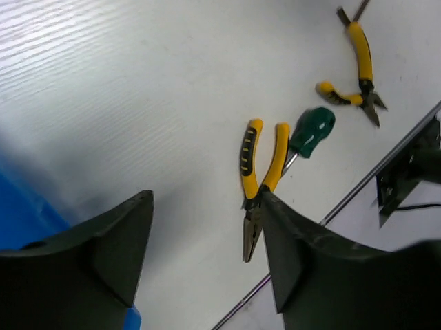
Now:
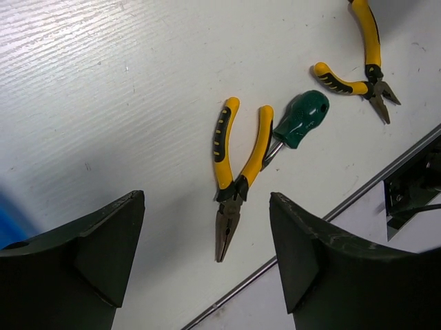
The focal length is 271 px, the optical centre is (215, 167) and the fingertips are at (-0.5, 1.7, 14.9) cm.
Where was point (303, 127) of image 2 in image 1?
[315, 140]
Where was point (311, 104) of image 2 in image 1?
[320, 120]
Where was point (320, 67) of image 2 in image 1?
[325, 85]
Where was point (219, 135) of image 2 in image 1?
[247, 153]
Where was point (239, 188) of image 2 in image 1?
[262, 196]
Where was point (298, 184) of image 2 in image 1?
[308, 187]
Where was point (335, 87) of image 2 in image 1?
[337, 101]
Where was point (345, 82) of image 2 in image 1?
[345, 96]
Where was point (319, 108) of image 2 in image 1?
[328, 123]
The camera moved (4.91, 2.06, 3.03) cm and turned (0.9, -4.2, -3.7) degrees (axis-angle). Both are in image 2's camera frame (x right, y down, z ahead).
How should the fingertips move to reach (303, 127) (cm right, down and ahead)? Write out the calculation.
In image 1: (315, 140)
Lens distortion: small
With the camera's turn undone = (315, 140) rotated by (-0.9, 4.2, 3.7) degrees = (340, 151)
Parallax in x = 340 − 303 = 37 px
Pixels from centre = 340 − 215 = 125 px
Depth = (focal length × move right − pixels from centre × move ahead) ÷ parallax = (271 × 4.91 − 125 × 3.03) ÷ 37 = (1330.61 − 378.75) ÷ 37 = 951.86 ÷ 37 = 25.7 cm
Right of the camera = (x − centre x) × depth ÷ focal length = (303 − 215) × 25.7 ÷ 271 = 8.3 cm
Down from the camera = (y − centre y) × depth ÷ focal length = (127 − 167) × 25.7 ÷ 271 = -3.8 cm
From the fingertips = (right, down, depth) − fingertips = (8.3, -3.8, 25.7) − (-0.5, 1.7, 14.9) = (8.8, -5.5, 10.8) cm
Between the fingers? no
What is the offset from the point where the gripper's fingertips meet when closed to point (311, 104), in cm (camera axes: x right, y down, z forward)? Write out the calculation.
In image 1: (320, 120)
Lens distortion: small
With the camera's turn undone = (320, 120) rotated by (-0.9, 4.2, 3.7) degrees = (346, 131)
Parallax in x = 346 − 311 = 35 px
Pixels from centre = 346 − 215 = 131 px
Depth = (focal length × move right − pixels from centre × move ahead) ÷ parallax = (271 × 4.91 − 131 × 3.03) ÷ 35 = (1330.61 − 396.93) ÷ 35 = 933.68 ÷ 35 = 26.7 cm
Right of the camera = (x − centre x) × depth ÷ focal length = (311 − 215) × 26.7 ÷ 271 = 9.5 cm
Down from the camera = (y − centre y) × depth ÷ focal length = (104 − 167) × 26.7 ÷ 271 = -6.2 cm
From the fingertips = (right, down, depth) − fingertips = (9.5, -6.2, 26.7) − (-0.5, 1.7, 14.9) = (10.0, -7.9, 11.8) cm
Between the fingers? no
